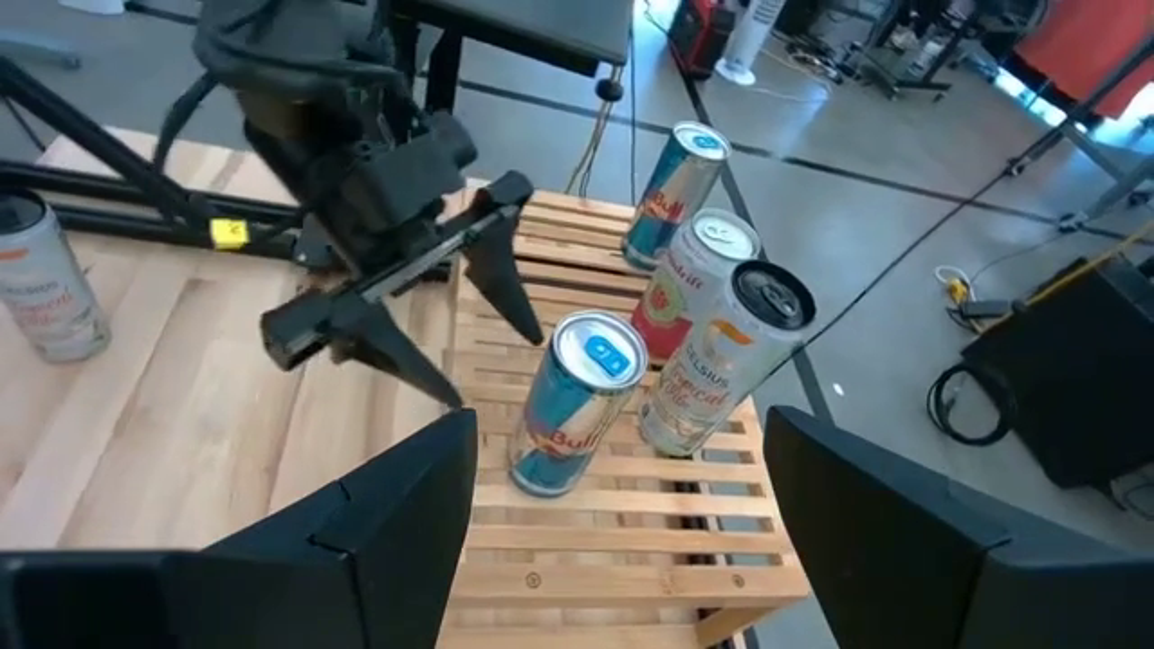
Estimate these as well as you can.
Operator: Which is farther away in this picture, the white can @ 743,339 or the red can @ 714,242? Format: JSON
Robot: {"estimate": "red can"}
Operator: How far should the jaws open to grab the white can @ 743,339? Use centimeters. Format: JSON
Robot: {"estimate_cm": 5.0}
